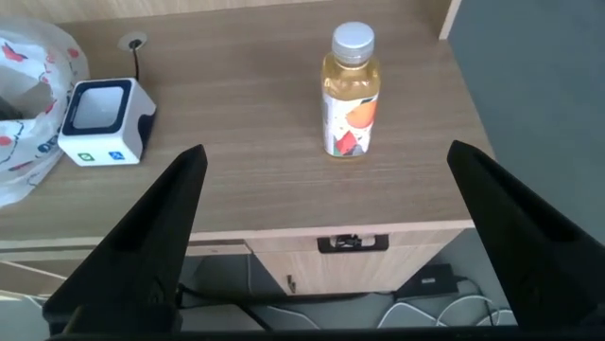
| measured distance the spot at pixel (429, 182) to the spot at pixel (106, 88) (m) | 0.47 |
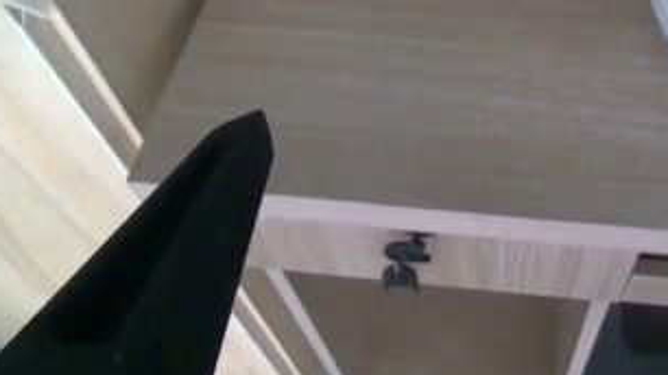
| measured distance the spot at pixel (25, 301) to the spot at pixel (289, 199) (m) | 0.55 |
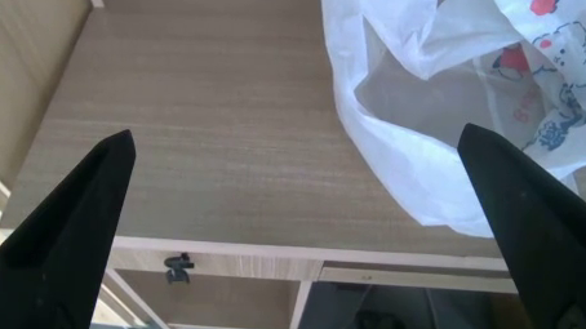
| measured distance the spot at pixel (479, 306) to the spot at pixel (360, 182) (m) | 0.82 |
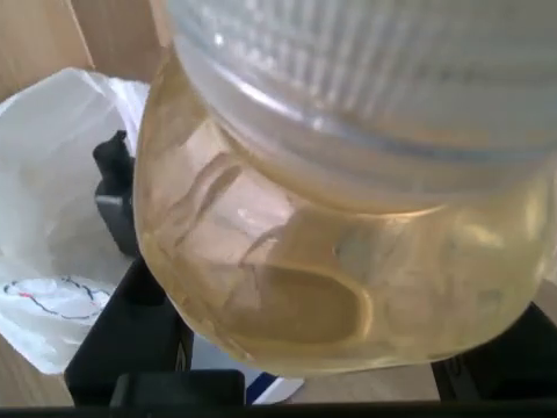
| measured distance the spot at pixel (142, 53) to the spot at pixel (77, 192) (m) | 0.39 |
